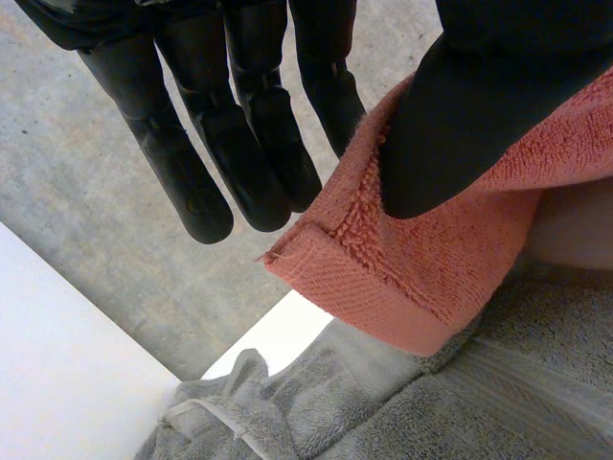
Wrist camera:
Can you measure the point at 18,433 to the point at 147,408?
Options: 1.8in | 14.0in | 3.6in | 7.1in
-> 7.1in
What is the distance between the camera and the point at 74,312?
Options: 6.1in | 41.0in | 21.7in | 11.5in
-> 21.7in
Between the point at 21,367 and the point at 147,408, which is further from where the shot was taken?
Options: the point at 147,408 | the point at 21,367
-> the point at 147,408
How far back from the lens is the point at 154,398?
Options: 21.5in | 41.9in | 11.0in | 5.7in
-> 21.5in
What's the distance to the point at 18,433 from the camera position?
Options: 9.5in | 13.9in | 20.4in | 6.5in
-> 13.9in
